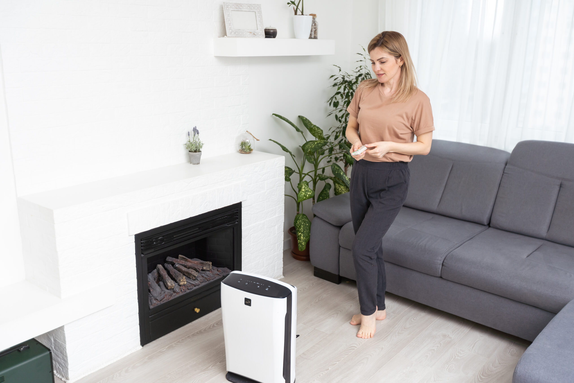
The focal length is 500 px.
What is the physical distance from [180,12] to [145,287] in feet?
4.70

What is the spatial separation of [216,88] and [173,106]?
0.33 meters

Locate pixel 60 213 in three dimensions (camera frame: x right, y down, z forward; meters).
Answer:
(-0.91, 0.09, 2.01)

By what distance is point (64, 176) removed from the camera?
227cm

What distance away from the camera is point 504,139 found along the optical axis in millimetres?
3234

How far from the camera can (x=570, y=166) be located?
2785mm

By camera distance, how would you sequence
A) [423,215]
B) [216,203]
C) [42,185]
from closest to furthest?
[42,185]
[216,203]
[423,215]

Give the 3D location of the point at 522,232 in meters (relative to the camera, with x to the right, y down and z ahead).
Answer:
(1.35, 0.23, 2.85)

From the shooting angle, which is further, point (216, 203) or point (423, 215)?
point (423, 215)

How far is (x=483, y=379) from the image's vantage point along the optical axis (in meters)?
2.22

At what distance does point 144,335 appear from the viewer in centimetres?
247

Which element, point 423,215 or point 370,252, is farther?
point 423,215

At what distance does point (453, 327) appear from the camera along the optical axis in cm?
267

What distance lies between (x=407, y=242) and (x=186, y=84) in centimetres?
149

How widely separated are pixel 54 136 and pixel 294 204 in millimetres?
1871

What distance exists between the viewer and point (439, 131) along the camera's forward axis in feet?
11.6

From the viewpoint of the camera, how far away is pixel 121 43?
2.37 m

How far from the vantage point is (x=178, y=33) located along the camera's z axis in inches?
104

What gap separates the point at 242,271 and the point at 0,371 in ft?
3.96

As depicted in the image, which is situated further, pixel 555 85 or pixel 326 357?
pixel 555 85

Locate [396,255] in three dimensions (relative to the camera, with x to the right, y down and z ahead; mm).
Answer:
(604, 356, 2758)

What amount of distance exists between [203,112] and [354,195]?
1.02 meters

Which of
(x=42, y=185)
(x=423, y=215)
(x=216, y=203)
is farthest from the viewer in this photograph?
(x=423, y=215)
